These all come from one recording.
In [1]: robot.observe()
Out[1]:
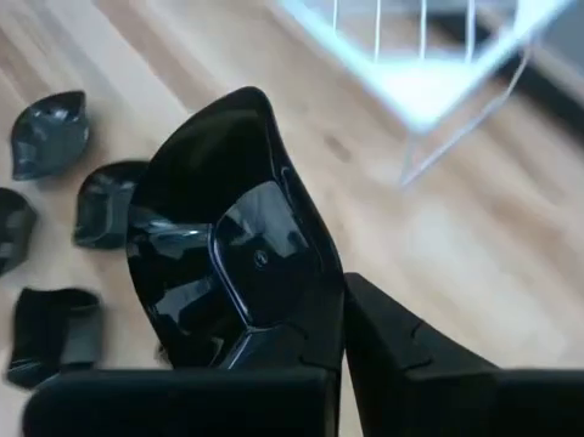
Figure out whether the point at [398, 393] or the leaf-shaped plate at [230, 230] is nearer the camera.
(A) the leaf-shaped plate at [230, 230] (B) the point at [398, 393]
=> (B)
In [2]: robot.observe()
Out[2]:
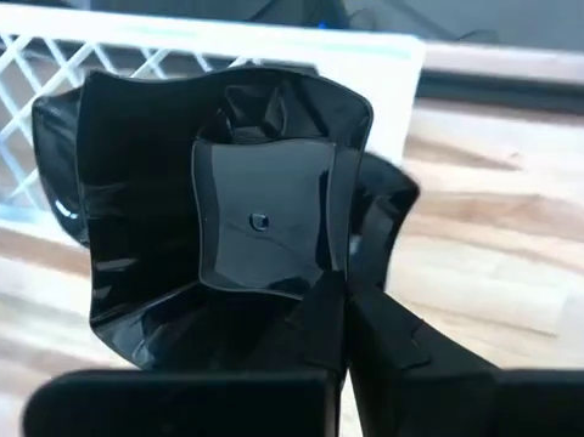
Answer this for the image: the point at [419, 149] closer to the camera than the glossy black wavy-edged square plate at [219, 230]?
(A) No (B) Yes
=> (A)
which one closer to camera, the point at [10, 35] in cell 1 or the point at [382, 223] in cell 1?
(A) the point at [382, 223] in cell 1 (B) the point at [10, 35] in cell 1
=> (A)
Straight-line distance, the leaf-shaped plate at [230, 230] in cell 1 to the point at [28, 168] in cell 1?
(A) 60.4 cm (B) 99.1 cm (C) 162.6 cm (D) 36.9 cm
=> (D)
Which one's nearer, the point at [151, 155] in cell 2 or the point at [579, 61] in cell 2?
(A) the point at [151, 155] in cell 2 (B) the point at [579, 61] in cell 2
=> (A)
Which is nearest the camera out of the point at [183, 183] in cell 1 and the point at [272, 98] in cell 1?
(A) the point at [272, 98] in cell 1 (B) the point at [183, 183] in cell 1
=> (B)
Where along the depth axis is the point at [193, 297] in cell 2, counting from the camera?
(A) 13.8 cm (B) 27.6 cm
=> (A)
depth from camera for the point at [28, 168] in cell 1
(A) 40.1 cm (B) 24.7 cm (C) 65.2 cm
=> (A)
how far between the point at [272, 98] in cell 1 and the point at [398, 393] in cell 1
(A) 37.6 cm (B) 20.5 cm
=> (A)
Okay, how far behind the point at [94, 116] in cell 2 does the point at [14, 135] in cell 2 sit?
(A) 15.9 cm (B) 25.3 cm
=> (A)
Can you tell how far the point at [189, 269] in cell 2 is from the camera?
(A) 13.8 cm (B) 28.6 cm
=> (A)
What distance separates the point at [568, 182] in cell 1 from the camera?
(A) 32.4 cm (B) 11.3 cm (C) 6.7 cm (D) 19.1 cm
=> (A)
